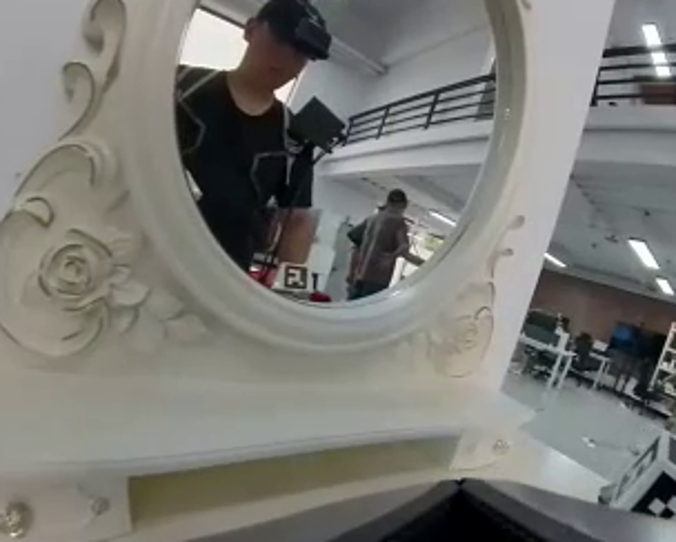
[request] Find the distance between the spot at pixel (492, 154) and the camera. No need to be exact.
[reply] 51 cm
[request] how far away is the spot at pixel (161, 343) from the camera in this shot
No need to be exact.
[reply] 33 cm
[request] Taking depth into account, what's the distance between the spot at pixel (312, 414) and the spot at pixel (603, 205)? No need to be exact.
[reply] 437 cm
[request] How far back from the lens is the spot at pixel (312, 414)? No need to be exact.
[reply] 35 cm
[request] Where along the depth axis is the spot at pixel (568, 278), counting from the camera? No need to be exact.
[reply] 435 cm
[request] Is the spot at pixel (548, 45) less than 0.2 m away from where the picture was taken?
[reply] No
